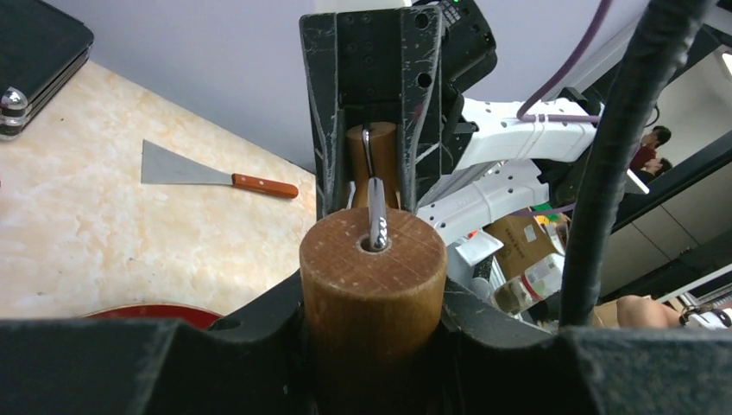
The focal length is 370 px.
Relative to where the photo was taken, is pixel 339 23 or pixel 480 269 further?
pixel 480 269

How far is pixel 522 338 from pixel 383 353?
0.083 ft

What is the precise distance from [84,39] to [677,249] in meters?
4.568

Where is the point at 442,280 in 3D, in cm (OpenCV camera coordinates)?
(1.3, 1.4, 7.0)

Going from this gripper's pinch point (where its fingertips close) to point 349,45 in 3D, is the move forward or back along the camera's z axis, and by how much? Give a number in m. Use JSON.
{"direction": "forward", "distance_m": 0.058}

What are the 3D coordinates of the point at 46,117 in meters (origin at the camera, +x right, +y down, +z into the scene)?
(-0.397, -0.110, 0.449)

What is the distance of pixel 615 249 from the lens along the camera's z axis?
12.745 feet

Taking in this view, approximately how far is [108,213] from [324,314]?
0.463 m

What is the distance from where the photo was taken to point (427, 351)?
0.074m

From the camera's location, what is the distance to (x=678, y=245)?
3.560 meters

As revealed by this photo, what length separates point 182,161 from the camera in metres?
0.547

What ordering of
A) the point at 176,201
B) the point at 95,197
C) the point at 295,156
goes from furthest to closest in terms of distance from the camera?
the point at 295,156 → the point at 176,201 → the point at 95,197

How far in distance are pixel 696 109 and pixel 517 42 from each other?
4569mm

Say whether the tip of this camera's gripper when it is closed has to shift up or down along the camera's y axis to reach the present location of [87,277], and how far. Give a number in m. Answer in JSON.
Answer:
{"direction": "down", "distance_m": 0.051}

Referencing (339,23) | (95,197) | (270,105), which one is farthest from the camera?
(270,105)

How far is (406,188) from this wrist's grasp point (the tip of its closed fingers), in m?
0.045

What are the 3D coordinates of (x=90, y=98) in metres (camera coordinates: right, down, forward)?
(-0.390, -0.151, 0.510)

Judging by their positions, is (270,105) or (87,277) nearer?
(87,277)

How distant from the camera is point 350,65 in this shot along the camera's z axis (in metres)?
0.208

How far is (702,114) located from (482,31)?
4990 millimetres

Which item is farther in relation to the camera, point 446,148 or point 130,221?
point 130,221

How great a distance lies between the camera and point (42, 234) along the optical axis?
0.367 meters

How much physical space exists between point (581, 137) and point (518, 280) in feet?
1.721

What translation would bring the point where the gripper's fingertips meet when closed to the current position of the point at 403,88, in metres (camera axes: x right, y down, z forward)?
(0.017, -0.082, 0.048)

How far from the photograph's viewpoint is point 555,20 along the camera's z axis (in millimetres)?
652

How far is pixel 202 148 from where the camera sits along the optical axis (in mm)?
593

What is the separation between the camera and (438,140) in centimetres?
22.8
